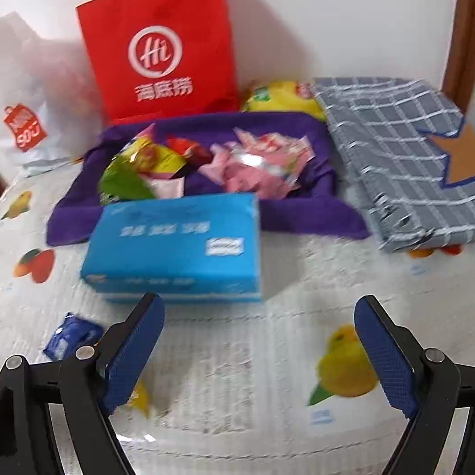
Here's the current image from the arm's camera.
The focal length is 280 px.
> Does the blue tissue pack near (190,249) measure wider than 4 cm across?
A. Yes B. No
A
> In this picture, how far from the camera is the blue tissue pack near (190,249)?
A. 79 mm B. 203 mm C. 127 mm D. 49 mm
B
